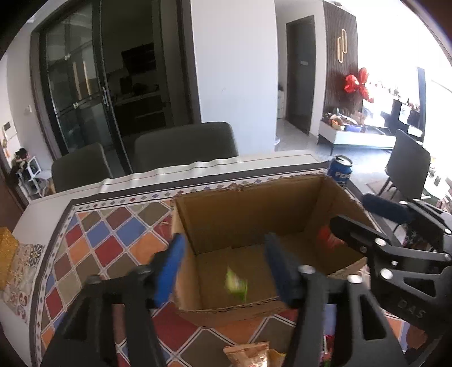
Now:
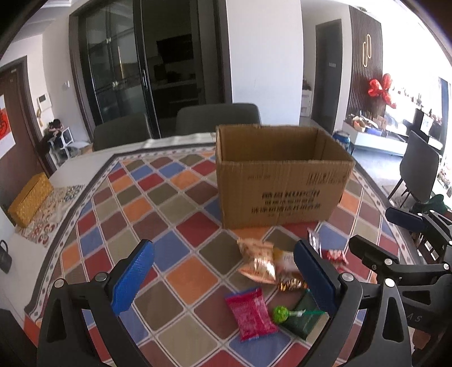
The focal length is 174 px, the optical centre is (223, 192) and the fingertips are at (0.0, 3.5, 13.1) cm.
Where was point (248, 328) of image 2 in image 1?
out of view
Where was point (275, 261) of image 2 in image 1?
[272, 365]
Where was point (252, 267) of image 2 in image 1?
out of view
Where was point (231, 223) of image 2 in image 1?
[210, 324]
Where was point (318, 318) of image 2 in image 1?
out of view
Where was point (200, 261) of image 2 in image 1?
[184, 366]
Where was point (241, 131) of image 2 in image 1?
[210, 197]
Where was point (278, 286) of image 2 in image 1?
out of view
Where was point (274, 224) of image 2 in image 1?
[267, 314]
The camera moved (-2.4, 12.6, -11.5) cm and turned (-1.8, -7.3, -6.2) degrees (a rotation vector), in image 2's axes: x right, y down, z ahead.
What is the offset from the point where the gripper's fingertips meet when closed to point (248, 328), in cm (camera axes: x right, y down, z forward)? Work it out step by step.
In image 1: out of view, so can't triangulate
Depth ≈ 18.0 cm
Right of the camera ≈ 3.4 cm
Down from the camera ≈ 18.4 cm
From the fingertips = (right, down, depth) − fingertips = (3.4, 18.4, 18.0) − (0.0, 3.5, 13.1) = (3.4, 14.9, 4.9) cm
Is that point where the fingertips would close? no
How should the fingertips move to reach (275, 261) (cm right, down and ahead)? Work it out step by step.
In image 1: (272, 365)
Lens distortion: too large to triangulate
Depth ≈ 25.4 cm
Right of the camera ≈ 8.3 cm
Down from the camera ≈ 11.1 cm
From the fingertips = (right, down, depth) − fingertips = (8.3, 11.1, 25.4) − (0.0, 3.5, 13.1) = (8.3, 7.6, 12.3) cm
Is that point where the fingertips would close? no
